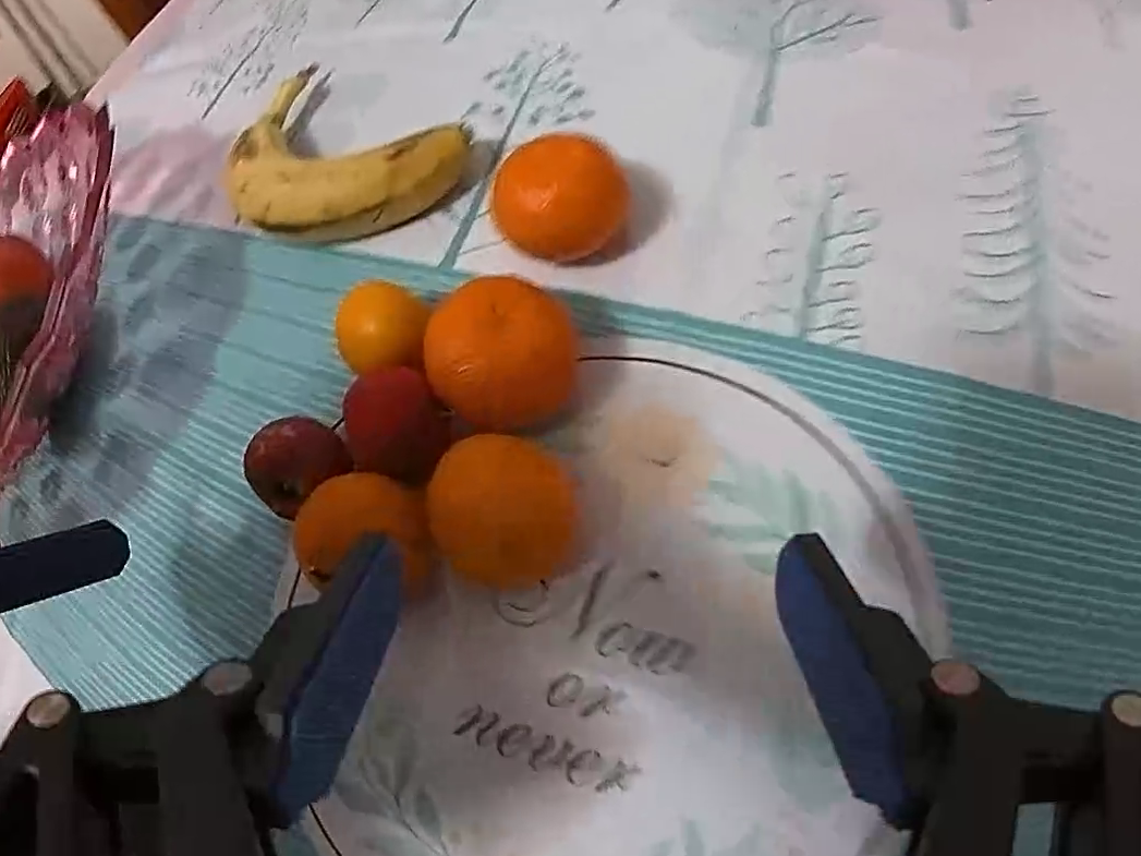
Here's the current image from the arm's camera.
> Suppose the image is mirrored top-to-bottom; is the red apple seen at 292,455 then positioned higher in it than the banana?
yes
> Does hugging the right side of the frame give less or more clearance from the red apple than hugging the left side?
more
> The banana never gets reached by a sideways scan starting at the image centre if the scan goes which way, left or right?
right
> For a loop over y counting down from height-1 in top-left-origin pixel coordinates, which is reached first, the red apple or the banana?
the red apple
> Explaining to a person looking back at the camera: is the red apple on their left or right relative to the small orange seen at 559,194?
right
> Suppose a fan blew on the banana from the side that faces away from the centre of the picture. Which way would it get pushed, right or left?
right
